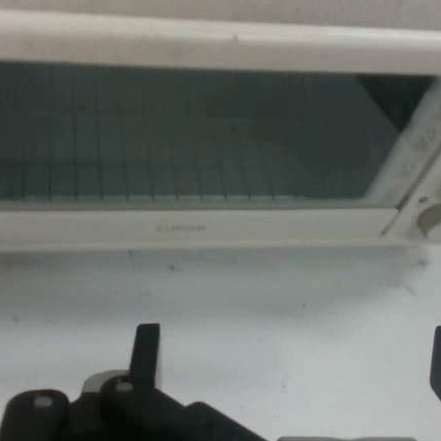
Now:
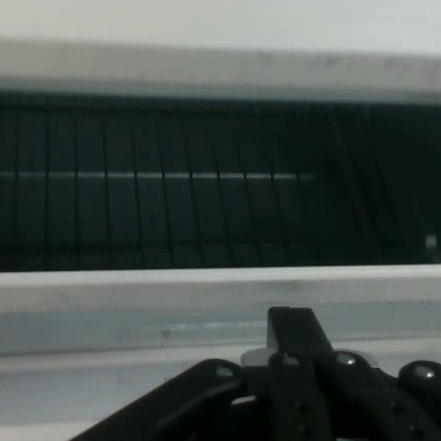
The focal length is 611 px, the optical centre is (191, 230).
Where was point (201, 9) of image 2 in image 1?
out of view
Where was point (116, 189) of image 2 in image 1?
[128, 124]
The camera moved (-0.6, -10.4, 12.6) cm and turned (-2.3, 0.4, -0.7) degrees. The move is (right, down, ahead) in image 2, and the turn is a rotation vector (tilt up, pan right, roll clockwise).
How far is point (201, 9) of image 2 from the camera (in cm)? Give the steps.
Match in image 1: out of view, so can't triangulate
Depth by eye ≈ 20.5 cm
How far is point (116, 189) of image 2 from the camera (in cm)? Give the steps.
Match in image 1: (128, 124)
Lens distortion: small
Without the rotation = (128, 124) rotated by (2.3, -0.4, 0.7) degrees = (125, 98)
Shift in y = 98 − 189 = -91 px
Pixels from centre = 98 − 230 = -132 px
Depth = (focal length × move down − pixels from centre × move ahead) ÷ shift = (611 × (-10.4) − (-132) × 12.6) ÷ (-91) = (-6354.4 − (-1663.2)) ÷ (-91) = -4691.2 ÷ (-91) = 51.6 cm
